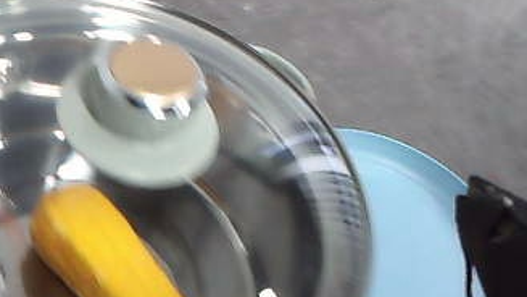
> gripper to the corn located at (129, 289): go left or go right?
Left
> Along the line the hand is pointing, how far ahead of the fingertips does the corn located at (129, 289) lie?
6.8 inches
